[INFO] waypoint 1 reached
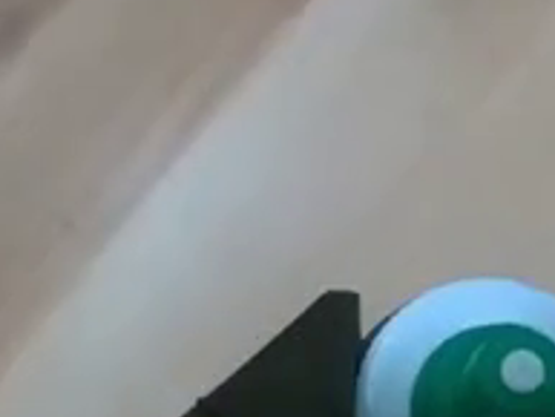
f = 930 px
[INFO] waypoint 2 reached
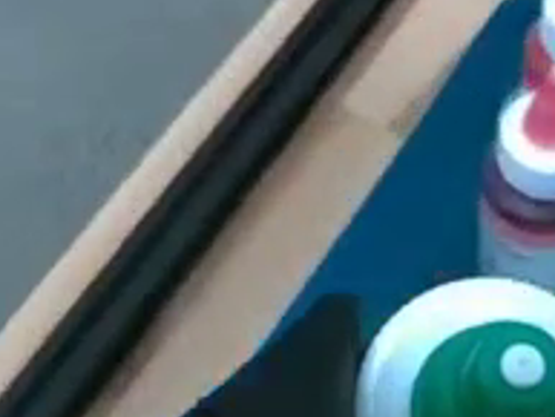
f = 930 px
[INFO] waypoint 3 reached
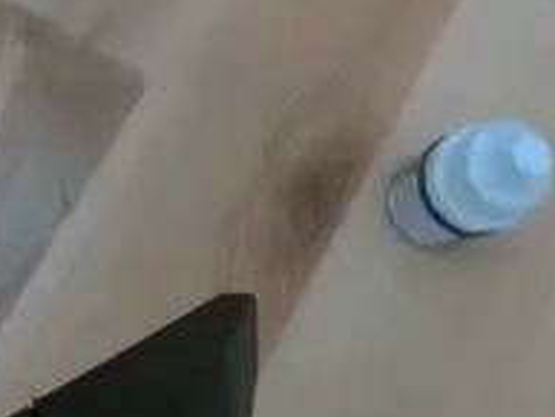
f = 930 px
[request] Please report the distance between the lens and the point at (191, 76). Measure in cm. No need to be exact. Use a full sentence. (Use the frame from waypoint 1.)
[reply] The point at (191, 76) appears at a camera distance of 21 cm.
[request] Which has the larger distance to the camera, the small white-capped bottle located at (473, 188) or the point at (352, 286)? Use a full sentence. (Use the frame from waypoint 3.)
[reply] Given the small white-capped bottle located at (473, 188) and the point at (352, 286), the farther one from the lens is the point at (352, 286).
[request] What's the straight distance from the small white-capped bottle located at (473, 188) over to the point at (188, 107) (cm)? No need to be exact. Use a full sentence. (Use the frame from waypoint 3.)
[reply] The actual distance between the small white-capped bottle located at (473, 188) and the point at (188, 107) is close to 6 cm.
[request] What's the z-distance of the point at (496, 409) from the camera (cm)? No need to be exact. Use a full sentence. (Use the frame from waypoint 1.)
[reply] From the lens, the point at (496, 409) is about 8 cm away.
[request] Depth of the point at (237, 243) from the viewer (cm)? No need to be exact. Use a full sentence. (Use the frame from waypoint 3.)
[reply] The distance between the lens and the point at (237, 243) is 18 cm.
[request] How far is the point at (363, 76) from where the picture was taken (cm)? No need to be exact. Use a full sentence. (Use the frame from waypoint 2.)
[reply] From where the picture was taken, the point at (363, 76) is about 38 cm away.
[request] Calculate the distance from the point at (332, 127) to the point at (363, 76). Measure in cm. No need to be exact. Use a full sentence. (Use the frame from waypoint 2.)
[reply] From the point at (332, 127) to the point at (363, 76) it is 3 cm.
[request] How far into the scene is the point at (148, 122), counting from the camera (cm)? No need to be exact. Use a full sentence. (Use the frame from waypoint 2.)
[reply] Seen from the camera, the point at (148, 122) lies at a depth of 136 cm.
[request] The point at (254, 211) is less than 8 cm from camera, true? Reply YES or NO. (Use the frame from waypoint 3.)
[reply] NO
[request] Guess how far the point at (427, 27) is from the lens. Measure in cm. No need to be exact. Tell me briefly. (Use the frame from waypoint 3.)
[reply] The point at (427, 27) is at a depth of 19 cm.
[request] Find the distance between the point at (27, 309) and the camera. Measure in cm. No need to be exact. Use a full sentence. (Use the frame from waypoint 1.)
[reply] Relative to the camera, the point at (27, 309) sits at a depth of 21 cm.
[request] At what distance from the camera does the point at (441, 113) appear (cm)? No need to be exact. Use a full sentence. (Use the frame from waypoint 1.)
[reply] The z-distance from the camera to the point at (441, 113) is 20 cm.
